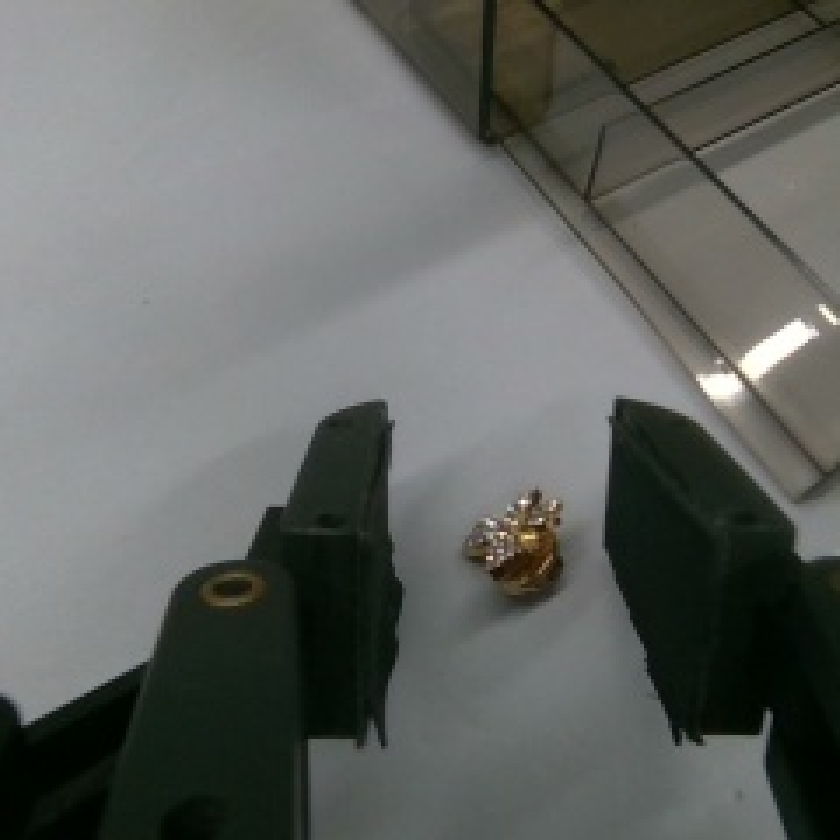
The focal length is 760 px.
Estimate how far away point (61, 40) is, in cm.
17.4
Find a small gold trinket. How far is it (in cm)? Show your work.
Position in the image: (516, 540)
Endpoints: (467, 544), (558, 544)
Apparent span = 558 - 467 = 91 px
Physical span ≈ 1.3 cm
Distance = focal length * physical span / apparent span = 760 * 1.3 / 91 = 10.9 cm
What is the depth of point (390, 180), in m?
0.149
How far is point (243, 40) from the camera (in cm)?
17.1
